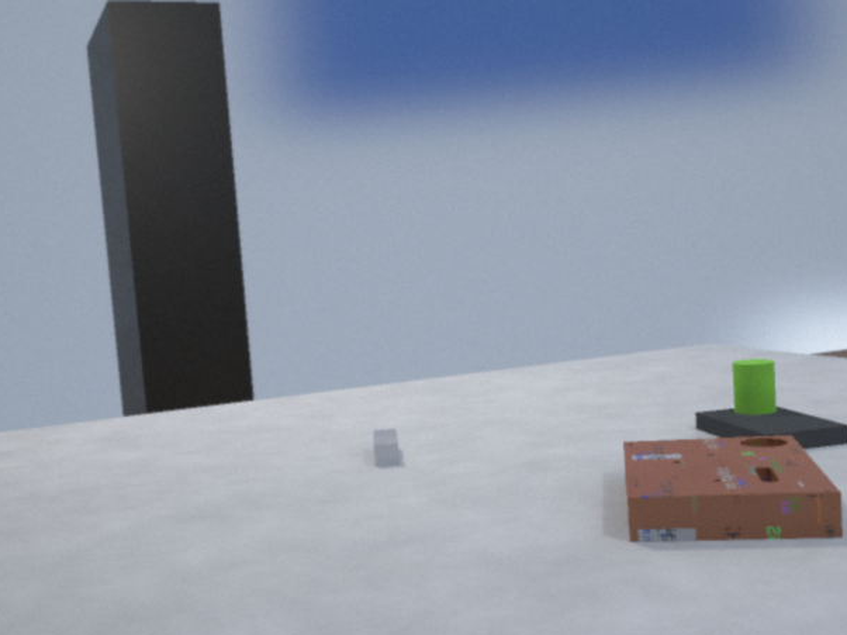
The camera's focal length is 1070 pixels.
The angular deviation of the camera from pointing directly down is 86 degrees.
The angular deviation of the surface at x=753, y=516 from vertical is 0 degrees.
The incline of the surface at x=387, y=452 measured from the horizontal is 89 degrees.
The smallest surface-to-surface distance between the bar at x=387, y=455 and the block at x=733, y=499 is 18 centimetres.
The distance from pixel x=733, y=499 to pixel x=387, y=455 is 32 centimetres.
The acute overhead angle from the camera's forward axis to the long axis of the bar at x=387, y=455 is 3 degrees.
